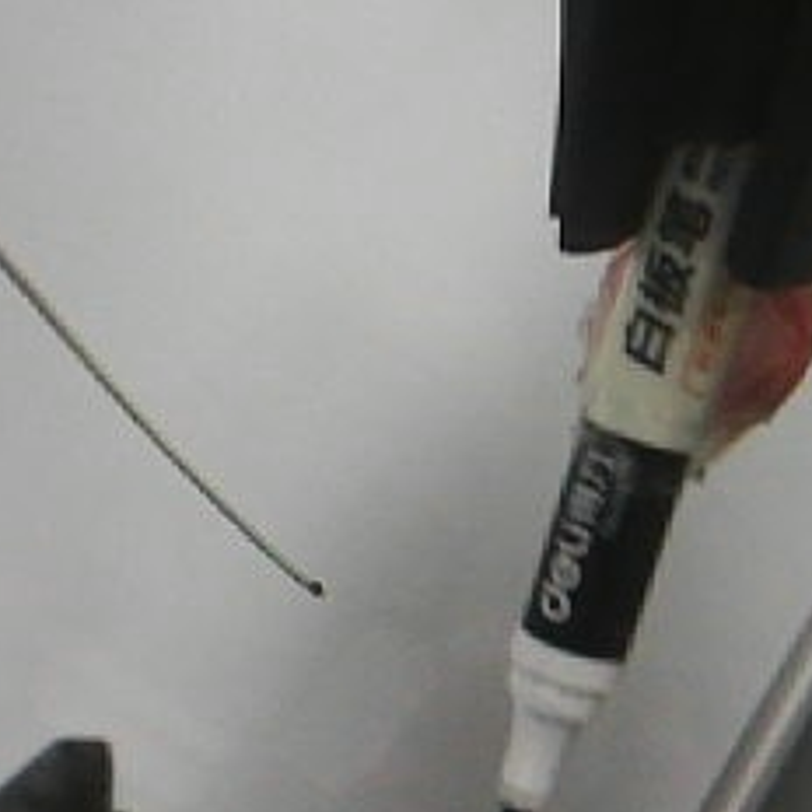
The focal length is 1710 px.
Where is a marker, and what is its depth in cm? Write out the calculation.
Pixel: (670, 330)
Edges: (563, 482), (670, 516)
Apparent size = √((670 - 563)² + (516 - 482)²) = 112 px
Actual size ≈ 1.4 cm
Depth = focal length · actual size / apparent size = 1710 · 1.4 / 112 = 21.4 cm
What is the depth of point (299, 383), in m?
0.39
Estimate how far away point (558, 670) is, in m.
0.21
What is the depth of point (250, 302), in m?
0.39
